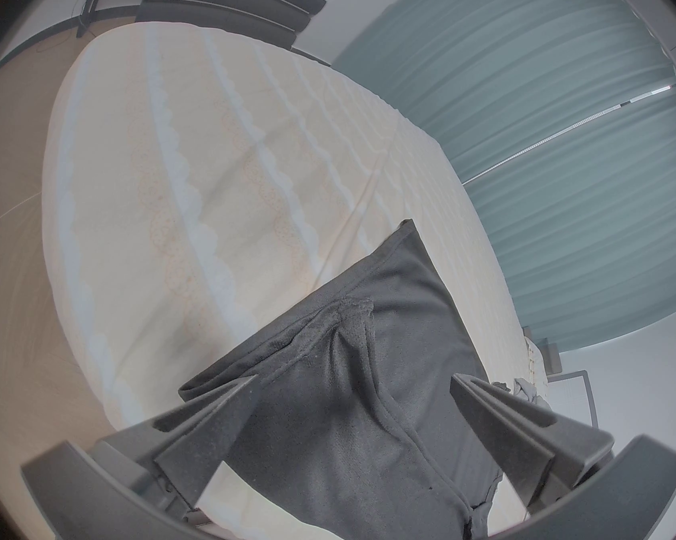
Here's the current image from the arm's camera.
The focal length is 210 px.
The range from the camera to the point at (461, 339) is 0.28 m.
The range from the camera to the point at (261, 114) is 0.18 m.
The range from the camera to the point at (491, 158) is 1.10 m.
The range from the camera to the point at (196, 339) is 0.09 m.
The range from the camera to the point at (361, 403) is 0.13 m.
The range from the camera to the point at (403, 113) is 1.35 m.
